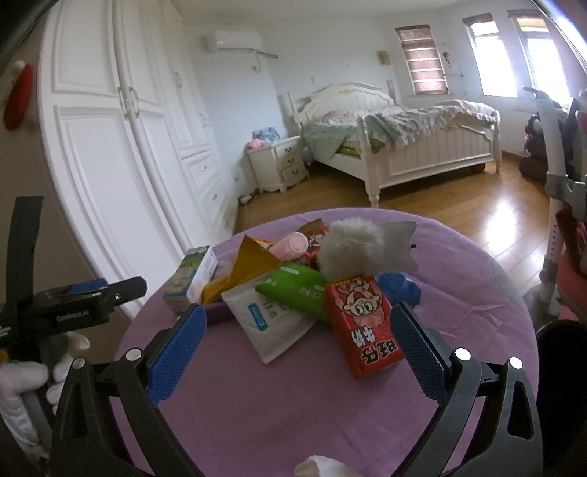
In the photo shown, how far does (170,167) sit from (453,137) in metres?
2.14

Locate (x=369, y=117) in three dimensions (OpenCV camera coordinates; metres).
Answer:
(0.538, -0.911, 1.386)

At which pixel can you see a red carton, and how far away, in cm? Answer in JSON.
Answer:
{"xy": [361, 325], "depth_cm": 15.2}

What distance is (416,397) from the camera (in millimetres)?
128

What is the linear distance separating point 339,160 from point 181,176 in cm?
155.7

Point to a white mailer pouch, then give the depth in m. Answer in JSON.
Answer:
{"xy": [266, 323], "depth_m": 0.217}

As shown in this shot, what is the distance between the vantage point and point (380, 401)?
0.14 meters

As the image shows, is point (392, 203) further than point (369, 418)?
Yes

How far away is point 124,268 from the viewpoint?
0.47 metres

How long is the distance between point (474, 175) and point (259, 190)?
2601 mm

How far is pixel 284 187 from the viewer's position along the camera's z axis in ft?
8.76

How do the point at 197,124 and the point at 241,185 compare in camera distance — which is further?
the point at 241,185

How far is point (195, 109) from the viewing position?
5.224ft

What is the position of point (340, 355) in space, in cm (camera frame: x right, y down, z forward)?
(4.2, 10.3, 18.9)

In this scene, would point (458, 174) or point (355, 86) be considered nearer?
point (458, 174)

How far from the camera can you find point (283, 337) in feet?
0.69

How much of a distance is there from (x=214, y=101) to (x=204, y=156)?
1.27 meters

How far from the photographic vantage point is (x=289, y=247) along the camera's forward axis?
0.829ft

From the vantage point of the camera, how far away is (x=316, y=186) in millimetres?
2501
